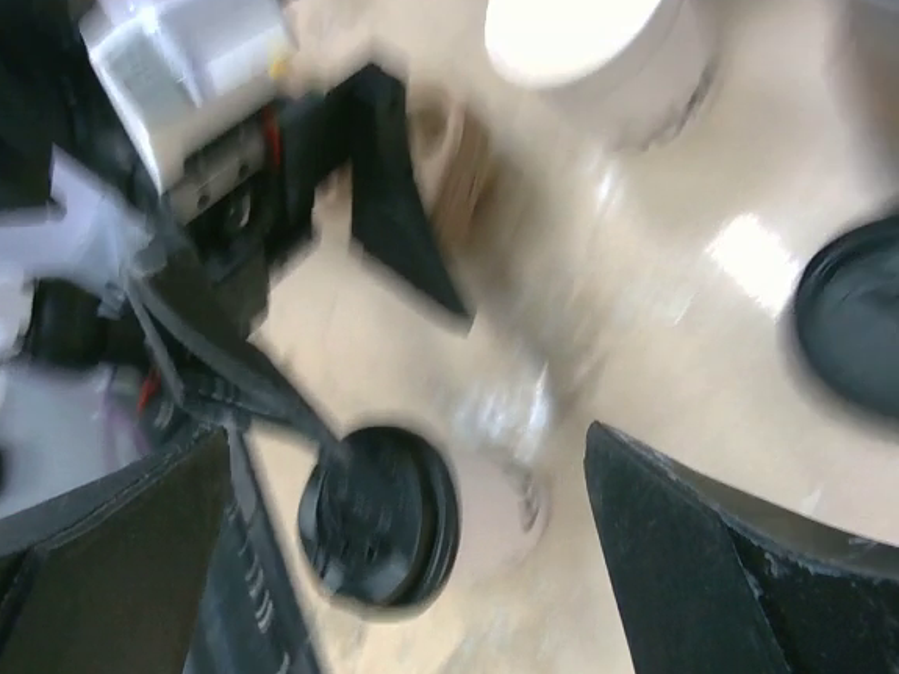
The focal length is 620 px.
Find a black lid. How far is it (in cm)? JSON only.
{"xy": [379, 519], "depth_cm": 27.2}
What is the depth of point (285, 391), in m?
0.236
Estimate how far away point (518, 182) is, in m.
0.399
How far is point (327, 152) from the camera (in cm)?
25.4
